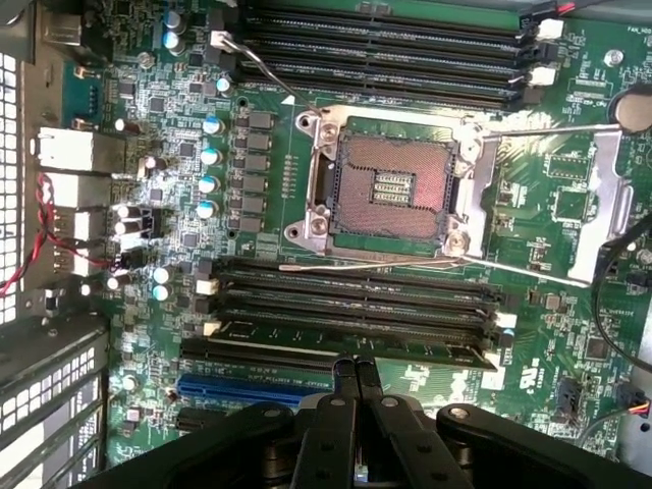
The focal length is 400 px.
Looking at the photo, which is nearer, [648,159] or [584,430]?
[648,159]

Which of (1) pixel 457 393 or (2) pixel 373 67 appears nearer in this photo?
(2) pixel 373 67

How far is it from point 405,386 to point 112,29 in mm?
239

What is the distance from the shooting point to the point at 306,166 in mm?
203

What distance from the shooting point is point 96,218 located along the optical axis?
0.201 m

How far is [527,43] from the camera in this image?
18.5 centimetres

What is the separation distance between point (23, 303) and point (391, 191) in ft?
0.591

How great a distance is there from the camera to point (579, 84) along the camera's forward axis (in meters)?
0.193

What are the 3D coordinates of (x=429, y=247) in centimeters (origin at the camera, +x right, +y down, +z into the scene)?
(5.3, -0.1, 20.6)

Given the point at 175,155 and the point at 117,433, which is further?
the point at 117,433

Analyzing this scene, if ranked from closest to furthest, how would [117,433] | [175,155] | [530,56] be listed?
[530,56]
[175,155]
[117,433]

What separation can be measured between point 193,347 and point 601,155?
0.201 m

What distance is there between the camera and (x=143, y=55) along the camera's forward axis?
19.7 centimetres

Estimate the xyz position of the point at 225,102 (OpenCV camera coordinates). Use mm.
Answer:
(-50, -74, 200)

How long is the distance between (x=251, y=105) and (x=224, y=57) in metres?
0.026

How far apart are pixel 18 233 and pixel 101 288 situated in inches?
2.00

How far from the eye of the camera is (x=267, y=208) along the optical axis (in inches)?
8.13

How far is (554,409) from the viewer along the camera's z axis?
0.217 m

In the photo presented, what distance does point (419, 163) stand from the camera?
200 millimetres

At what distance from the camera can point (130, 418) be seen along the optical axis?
0.223m

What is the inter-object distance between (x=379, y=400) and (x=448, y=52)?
16.5cm

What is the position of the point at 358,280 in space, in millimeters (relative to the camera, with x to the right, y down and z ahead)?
(17, 16, 206)

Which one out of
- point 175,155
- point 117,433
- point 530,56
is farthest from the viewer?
point 117,433
